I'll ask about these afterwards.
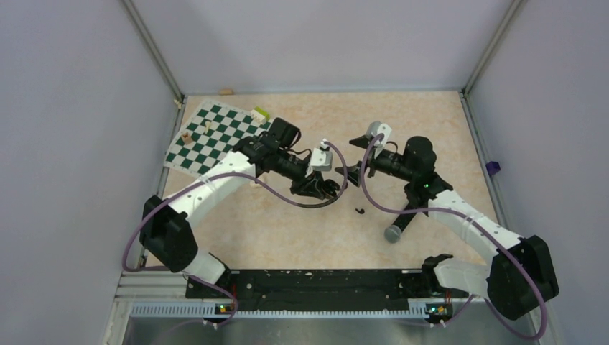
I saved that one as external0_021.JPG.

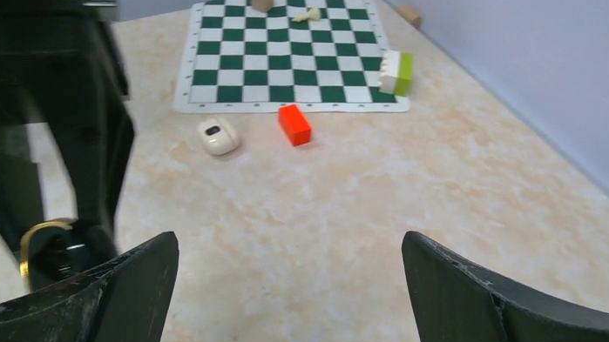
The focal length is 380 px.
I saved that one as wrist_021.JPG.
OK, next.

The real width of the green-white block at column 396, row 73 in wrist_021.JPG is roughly 4.7 centimetres.
